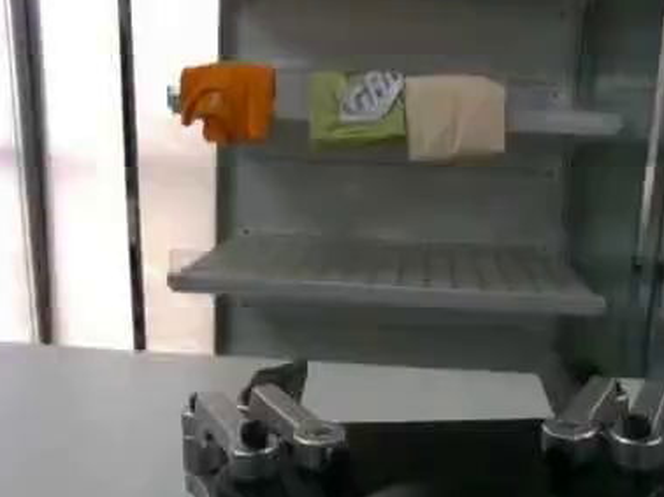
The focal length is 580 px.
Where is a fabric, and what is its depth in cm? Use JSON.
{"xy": [227, 90], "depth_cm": 111.5}
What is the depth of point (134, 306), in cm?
111.7
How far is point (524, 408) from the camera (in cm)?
58.1
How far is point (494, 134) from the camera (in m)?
1.12
